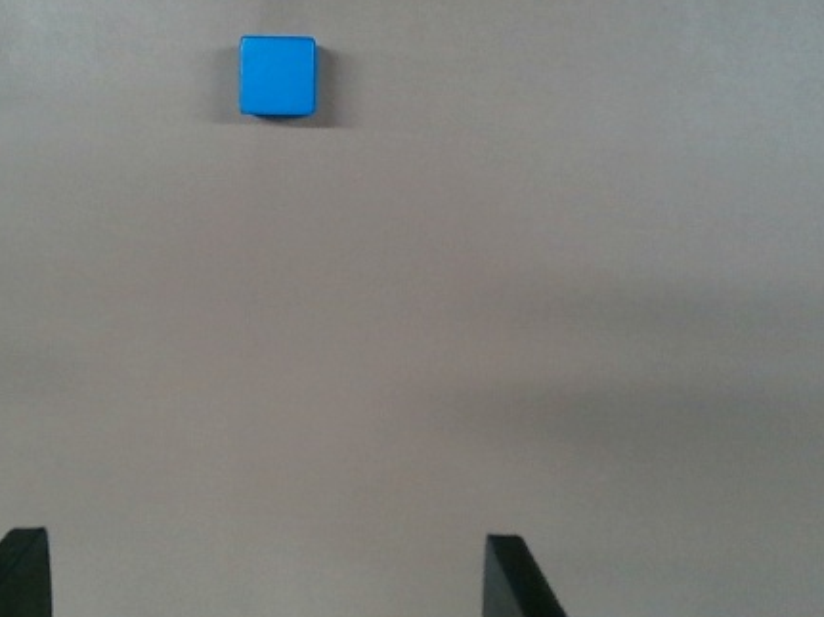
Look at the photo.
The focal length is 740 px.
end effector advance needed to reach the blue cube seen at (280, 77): 13.1 inches
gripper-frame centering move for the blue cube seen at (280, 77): left 0.6 inches; up 6.1 inches
